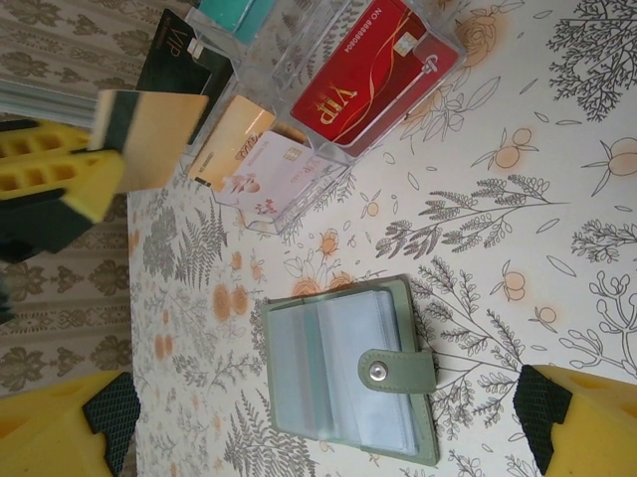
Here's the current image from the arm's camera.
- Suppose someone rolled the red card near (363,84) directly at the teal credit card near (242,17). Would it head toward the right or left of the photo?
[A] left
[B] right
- [A] left
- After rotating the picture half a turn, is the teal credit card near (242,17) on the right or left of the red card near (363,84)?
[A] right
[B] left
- [A] right
